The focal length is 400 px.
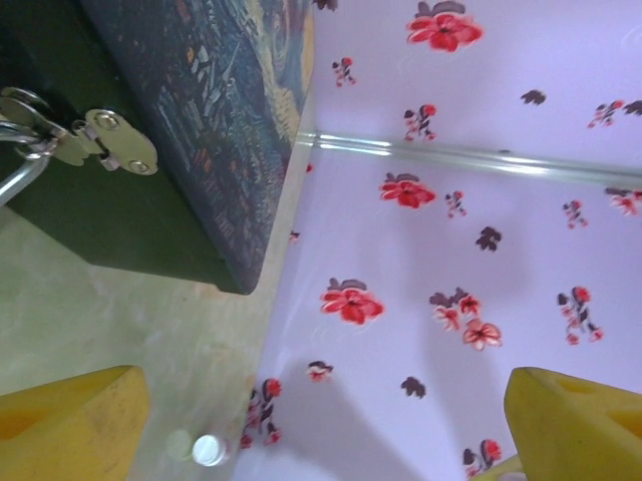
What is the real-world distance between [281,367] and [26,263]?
1.905ft

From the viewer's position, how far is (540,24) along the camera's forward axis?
0.598 metres

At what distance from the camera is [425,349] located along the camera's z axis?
70.7 cm

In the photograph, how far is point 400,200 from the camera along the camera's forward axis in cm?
83.9

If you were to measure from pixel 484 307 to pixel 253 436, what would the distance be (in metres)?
0.472

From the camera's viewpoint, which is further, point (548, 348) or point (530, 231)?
point (530, 231)

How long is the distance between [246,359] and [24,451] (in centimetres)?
51.2

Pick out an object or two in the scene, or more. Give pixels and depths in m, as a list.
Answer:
- metal hasp [112, 140]: 0.090 m
- flowered wall [451, 251]: 0.788 m

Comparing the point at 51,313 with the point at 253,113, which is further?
the point at 51,313

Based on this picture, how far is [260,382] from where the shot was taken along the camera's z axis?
2.258 ft

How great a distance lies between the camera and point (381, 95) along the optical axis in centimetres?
77.0

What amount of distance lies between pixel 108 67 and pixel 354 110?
2.573 ft

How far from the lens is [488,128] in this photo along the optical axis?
0.799 meters

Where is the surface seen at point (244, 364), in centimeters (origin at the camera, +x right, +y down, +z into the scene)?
(-10.5, 17.0, 53.9)

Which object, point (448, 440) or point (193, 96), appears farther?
point (448, 440)

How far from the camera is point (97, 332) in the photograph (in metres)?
0.215

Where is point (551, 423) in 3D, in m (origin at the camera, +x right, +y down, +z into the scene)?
(0.045, 0.036, 0.076)

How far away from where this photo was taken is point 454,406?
2.180 feet
